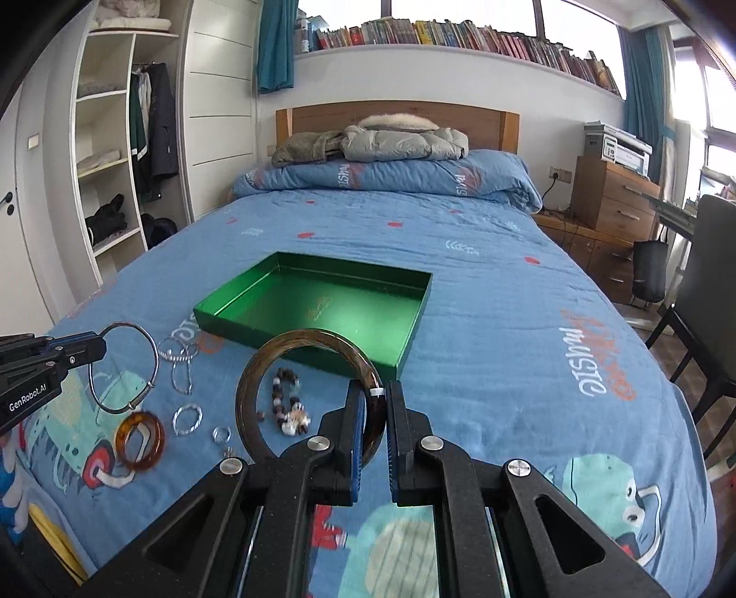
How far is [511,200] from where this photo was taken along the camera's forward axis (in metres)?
1.144

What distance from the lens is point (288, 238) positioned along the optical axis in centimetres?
66.7

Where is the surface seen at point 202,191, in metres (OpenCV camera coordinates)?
(-1.000, -0.710, 1.312)

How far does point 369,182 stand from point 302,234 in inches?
26.09

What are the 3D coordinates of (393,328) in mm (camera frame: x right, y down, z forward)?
(24, 18, 371)

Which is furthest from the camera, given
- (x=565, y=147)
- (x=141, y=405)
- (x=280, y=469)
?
(x=565, y=147)

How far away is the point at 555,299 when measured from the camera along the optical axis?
44.3 centimetres

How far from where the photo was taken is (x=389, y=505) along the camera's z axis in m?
0.184

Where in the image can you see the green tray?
[409,330]

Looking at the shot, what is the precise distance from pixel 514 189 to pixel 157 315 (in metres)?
1.386

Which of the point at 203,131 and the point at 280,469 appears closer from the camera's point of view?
the point at 280,469

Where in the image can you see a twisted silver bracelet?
(187, 419)

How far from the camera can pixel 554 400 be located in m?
0.257

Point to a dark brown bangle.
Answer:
[258,368]

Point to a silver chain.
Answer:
(180, 363)

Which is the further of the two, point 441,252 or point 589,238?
point 589,238

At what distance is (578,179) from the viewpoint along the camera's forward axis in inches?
51.62

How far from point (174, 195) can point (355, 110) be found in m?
1.197

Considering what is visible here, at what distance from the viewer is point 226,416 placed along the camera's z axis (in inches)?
9.75

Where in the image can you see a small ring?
[222, 434]

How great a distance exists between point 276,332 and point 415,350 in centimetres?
17.9

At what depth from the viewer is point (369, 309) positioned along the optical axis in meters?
0.404

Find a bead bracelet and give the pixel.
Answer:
(288, 405)
